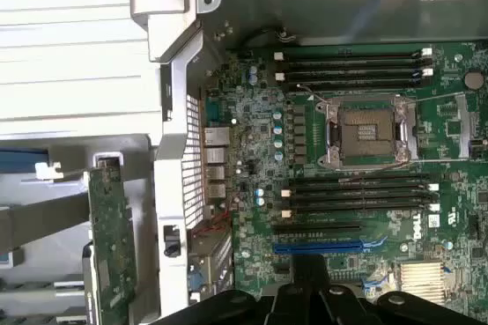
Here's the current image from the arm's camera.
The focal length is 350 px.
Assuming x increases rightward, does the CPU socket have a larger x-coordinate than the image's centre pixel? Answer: yes
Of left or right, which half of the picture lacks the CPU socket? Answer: left
